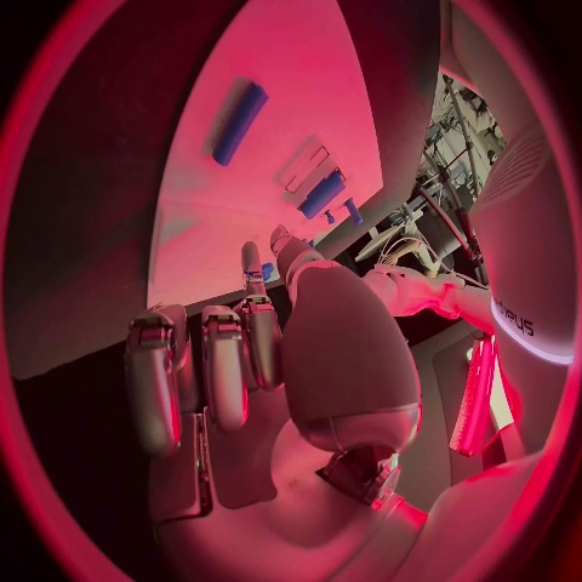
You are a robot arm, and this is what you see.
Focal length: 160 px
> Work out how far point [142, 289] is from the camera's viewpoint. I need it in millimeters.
Roughly 174 millimeters.
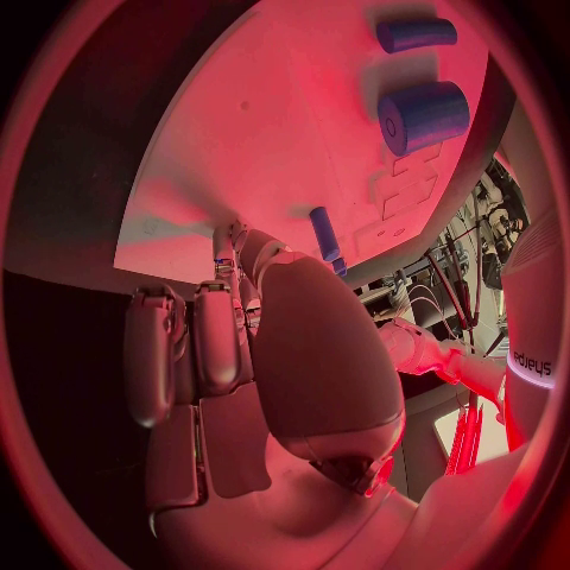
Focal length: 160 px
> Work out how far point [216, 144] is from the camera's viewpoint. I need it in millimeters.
Roughly 78 millimeters.
